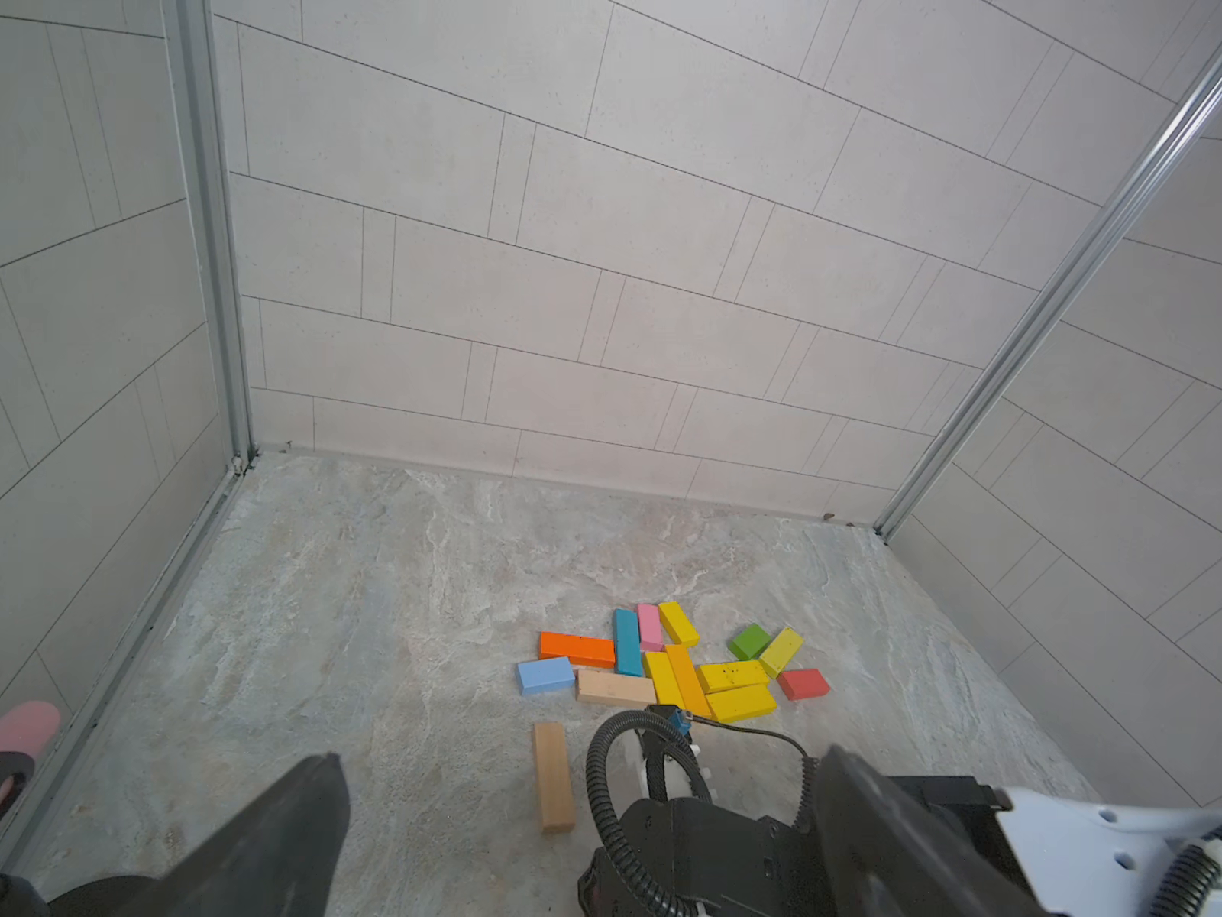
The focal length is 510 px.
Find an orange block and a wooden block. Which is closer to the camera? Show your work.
Orange block: pixel (586, 651), depth ≈ 58.0 cm
Wooden block: pixel (551, 759), depth ≈ 47.4 cm
Depths: 47.4 < 58.0
Closer: wooden block
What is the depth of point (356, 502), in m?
0.666
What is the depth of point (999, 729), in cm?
67.1
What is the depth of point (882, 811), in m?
0.073
